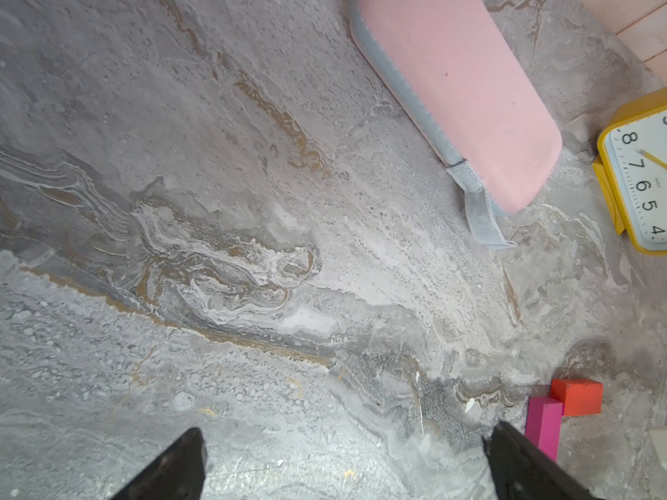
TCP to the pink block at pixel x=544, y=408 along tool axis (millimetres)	121
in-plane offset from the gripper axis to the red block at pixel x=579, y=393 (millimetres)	right 222 and down 139
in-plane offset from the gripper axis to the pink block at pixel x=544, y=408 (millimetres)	right 175 and down 135
